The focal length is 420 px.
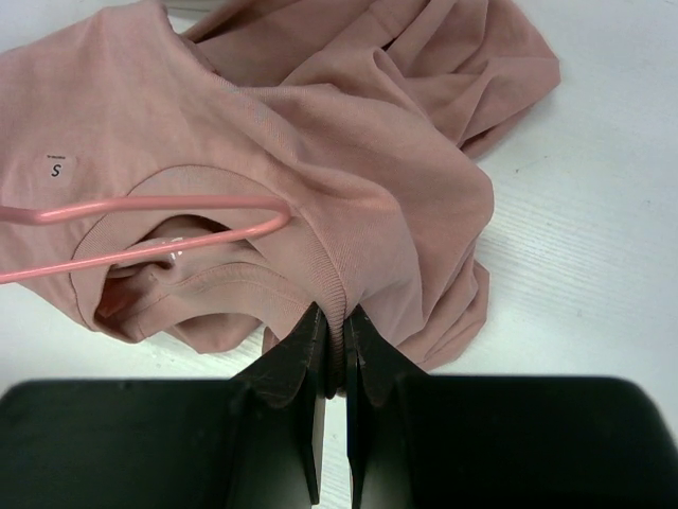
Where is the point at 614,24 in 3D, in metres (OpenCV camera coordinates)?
(0.159, -0.129, 0.234)

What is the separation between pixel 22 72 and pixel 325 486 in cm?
30.5

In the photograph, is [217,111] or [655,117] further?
[655,117]

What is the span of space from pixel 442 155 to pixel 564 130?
0.115 metres

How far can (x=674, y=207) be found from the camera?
237 mm

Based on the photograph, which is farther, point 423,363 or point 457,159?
point 423,363

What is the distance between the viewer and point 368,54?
0.192 meters

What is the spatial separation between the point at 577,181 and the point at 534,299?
0.074 meters

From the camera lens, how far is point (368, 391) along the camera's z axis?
0.237ft

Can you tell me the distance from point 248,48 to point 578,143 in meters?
0.196

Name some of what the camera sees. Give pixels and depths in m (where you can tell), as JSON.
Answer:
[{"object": "crumpled pink t-shirt", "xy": [371, 159], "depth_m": 0.173}, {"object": "thin pink wire hanger", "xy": [170, 204]}]

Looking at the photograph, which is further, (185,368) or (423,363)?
(185,368)

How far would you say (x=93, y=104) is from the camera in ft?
0.701

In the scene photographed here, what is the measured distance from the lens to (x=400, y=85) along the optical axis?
20.3 centimetres

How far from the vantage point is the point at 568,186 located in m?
0.244

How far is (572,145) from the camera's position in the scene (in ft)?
0.795

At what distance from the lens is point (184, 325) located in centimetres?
25.0

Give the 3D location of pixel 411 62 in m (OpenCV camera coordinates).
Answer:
(0.039, -0.098, 0.213)
